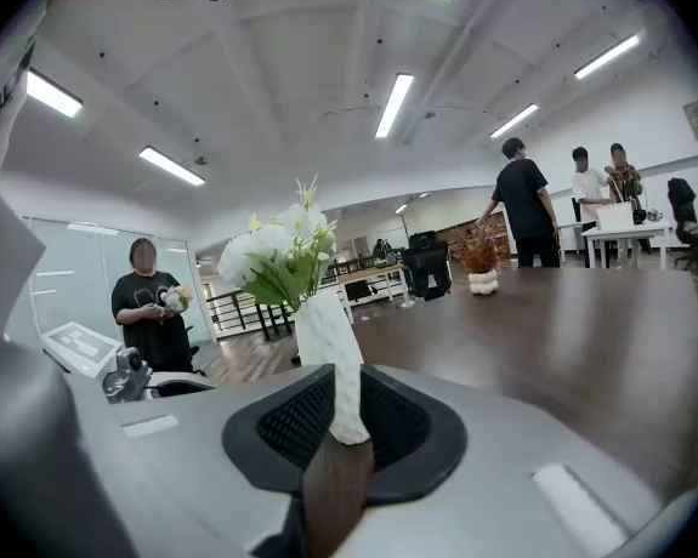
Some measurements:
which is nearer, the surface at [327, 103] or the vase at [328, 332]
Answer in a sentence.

Between the surface at [327, 103] and the vase at [328, 332], the lens is nearest to the vase at [328, 332].

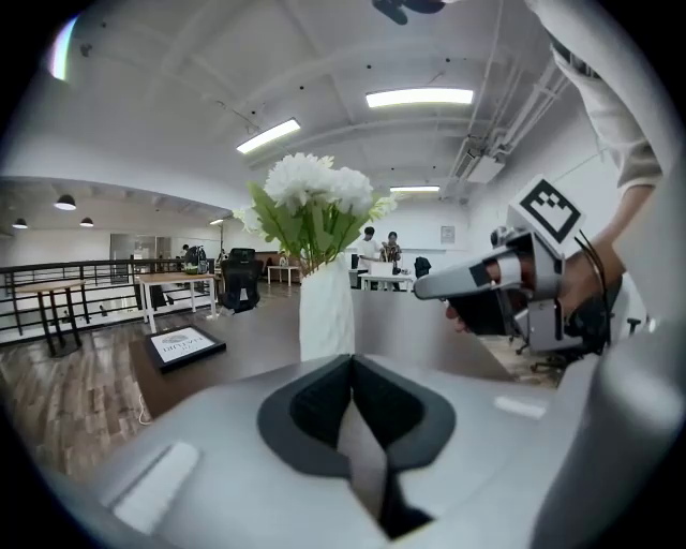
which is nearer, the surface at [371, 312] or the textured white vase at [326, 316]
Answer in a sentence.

Between the surface at [371, 312] and the textured white vase at [326, 316], the lens is nearest to the textured white vase at [326, 316].

